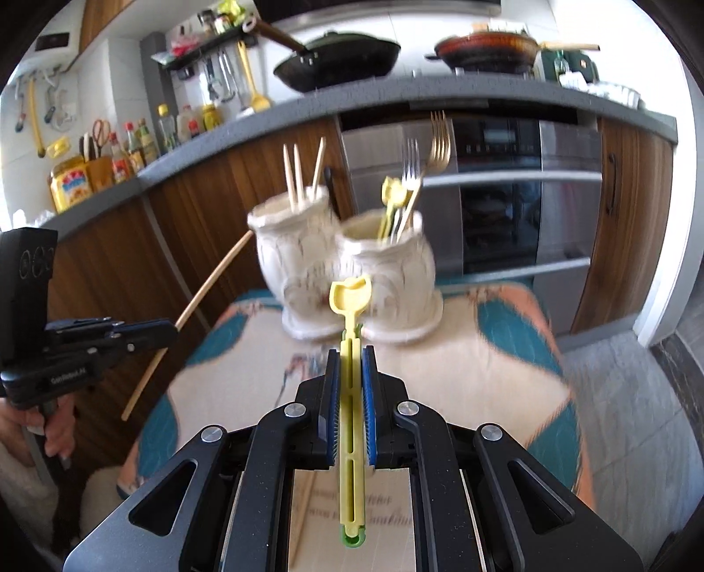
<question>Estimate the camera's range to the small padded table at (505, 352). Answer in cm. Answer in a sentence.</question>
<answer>The z-distance from the camera to the small padded table at (505, 352) is 22.6 centimetres.</answer>
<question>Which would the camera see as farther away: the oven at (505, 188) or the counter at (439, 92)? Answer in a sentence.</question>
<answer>Seen from the camera, of the oven at (505, 188) and the counter at (439, 92) the further one is the oven.</answer>
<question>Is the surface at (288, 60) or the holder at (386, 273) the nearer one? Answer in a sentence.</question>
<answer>Weighing the surface at (288, 60) against the holder at (386, 273) for camera distance, the nearer is the holder at (386, 273).</answer>
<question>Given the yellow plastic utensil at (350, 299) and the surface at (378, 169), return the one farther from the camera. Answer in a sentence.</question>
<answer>As for the yellow plastic utensil at (350, 299) and the surface at (378, 169), the farther away is the surface at (378, 169).</answer>
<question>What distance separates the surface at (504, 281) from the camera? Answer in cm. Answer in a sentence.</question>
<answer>The depth of the surface at (504, 281) is 31.6 centimetres.</answer>
